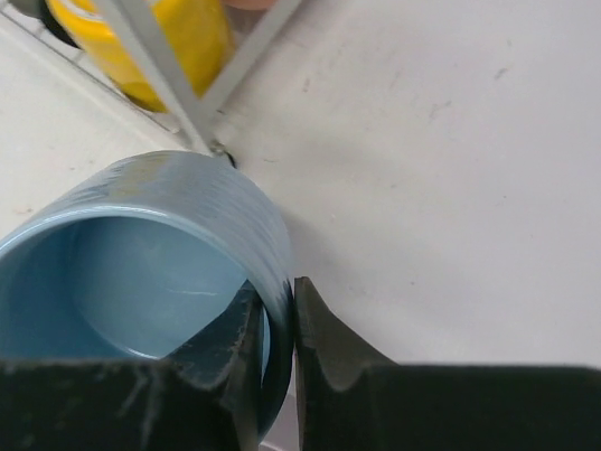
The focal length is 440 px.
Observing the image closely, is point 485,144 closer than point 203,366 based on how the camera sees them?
No

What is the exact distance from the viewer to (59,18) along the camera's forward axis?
22.2cm

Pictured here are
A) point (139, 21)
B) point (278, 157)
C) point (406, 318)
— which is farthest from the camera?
point (278, 157)

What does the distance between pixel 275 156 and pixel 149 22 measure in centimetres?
19.1

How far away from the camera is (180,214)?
4.33 inches

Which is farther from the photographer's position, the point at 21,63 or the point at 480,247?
the point at 21,63

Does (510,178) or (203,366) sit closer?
(203,366)

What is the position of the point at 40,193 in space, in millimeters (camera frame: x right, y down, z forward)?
(-210, -26, 342)

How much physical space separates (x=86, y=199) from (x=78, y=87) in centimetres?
29.3

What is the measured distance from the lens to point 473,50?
34.8cm

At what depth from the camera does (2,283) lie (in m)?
0.120

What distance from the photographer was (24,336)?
0.441ft

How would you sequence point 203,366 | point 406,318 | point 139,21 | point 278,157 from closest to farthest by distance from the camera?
point 203,366, point 139,21, point 406,318, point 278,157

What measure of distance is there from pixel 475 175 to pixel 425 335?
0.126 m

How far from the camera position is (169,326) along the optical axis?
0.187 metres

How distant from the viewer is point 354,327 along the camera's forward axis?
31.9 cm

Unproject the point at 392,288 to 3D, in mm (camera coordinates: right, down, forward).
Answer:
(67, 46, 323)

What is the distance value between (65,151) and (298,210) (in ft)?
0.645

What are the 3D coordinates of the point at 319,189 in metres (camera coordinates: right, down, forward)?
(0.014, -0.027, 0.336)

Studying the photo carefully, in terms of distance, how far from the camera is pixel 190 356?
0.080 metres

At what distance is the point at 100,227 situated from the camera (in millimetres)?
166

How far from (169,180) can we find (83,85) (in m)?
0.281

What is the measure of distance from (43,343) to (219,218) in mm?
81
